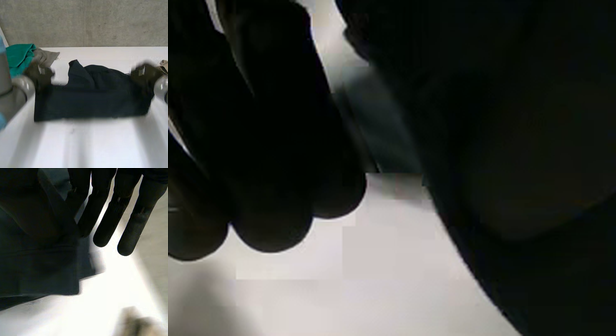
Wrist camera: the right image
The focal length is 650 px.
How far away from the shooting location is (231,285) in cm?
50.3

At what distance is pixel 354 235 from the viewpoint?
44.9 centimetres

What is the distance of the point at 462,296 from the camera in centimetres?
35.3

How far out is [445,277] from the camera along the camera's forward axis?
1.214 ft

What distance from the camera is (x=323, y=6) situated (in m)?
0.701

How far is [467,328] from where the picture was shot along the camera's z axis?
1.108 feet

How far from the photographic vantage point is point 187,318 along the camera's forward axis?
0.483 meters
